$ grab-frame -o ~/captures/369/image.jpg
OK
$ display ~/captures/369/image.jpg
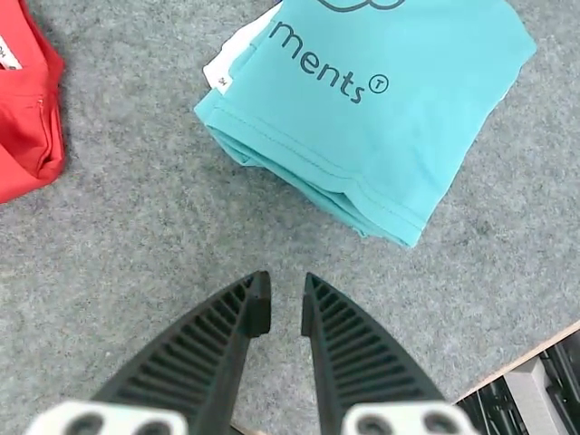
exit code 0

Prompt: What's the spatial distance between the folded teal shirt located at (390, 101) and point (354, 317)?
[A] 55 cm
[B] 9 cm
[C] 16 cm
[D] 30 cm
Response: C

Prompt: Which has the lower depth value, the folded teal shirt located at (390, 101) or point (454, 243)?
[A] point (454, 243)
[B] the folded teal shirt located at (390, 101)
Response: B

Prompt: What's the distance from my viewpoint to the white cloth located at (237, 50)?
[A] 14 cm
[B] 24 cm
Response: B

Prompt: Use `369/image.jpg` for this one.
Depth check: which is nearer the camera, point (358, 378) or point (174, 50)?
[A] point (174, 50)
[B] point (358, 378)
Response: B

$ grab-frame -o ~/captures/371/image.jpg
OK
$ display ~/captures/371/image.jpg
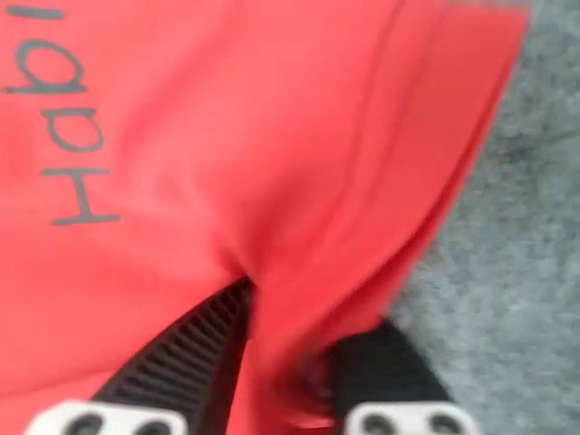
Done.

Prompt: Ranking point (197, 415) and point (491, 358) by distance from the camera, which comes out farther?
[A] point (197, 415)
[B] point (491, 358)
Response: B

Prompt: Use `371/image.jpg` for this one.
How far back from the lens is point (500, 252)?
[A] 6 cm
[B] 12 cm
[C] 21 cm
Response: B

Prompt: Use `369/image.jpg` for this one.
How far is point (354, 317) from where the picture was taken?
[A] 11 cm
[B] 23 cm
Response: A

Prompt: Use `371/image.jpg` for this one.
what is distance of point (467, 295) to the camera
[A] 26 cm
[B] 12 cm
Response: B

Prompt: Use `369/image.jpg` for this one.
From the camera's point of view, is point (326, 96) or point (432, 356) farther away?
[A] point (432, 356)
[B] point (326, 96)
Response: A

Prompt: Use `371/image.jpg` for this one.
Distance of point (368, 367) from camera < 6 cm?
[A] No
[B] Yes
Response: A

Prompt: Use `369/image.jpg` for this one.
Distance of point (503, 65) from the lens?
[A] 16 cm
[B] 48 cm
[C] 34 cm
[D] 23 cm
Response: D

